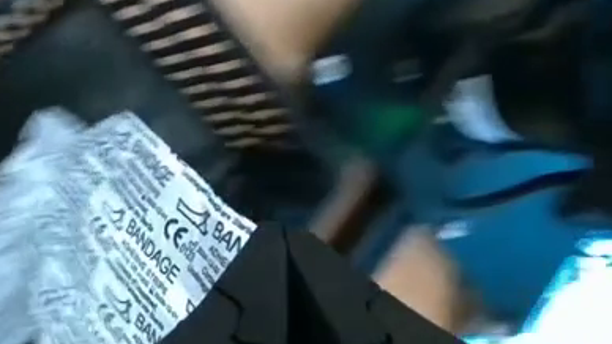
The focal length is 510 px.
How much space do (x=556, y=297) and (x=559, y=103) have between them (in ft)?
0.584

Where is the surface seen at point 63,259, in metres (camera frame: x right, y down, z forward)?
(-0.076, 0.028, 0.153)

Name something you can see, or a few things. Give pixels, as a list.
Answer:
- bandage packet [76,258]

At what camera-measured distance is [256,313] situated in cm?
6.8

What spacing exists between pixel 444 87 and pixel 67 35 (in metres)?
0.139

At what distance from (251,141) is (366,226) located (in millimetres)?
80

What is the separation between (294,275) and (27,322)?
12.1cm

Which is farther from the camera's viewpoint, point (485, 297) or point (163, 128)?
point (485, 297)

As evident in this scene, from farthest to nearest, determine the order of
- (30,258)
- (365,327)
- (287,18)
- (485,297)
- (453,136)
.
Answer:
1. (485,297)
2. (453,136)
3. (287,18)
4. (30,258)
5. (365,327)

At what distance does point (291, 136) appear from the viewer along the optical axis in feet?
0.533

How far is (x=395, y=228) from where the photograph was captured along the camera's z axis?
0.237m

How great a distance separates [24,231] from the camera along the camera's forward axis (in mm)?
157

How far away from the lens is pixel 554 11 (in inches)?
6.47

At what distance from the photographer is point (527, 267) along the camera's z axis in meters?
0.289

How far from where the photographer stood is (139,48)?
0.172 meters

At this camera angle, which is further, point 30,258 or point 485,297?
point 485,297

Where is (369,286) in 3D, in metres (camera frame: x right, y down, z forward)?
(0.009, 0.017, 0.079)

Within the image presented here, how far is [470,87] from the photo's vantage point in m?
0.193
